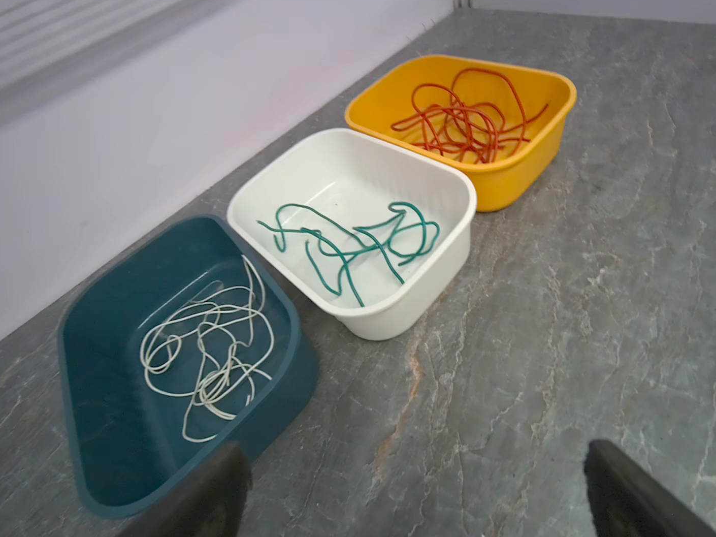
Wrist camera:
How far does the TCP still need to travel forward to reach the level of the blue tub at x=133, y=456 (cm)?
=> 11.3 centimeters.
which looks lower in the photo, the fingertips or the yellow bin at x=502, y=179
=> The fingertips.
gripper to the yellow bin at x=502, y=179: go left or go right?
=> Right.
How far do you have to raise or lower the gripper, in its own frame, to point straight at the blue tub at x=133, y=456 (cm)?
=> Down by 14.7 centimeters.
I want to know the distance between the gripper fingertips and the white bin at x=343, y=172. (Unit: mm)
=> 383 millimeters.
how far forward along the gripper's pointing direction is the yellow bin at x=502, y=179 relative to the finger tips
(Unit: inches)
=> 9.9 inches.
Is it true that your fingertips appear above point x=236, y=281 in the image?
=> No.
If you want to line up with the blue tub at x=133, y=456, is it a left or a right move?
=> Left.
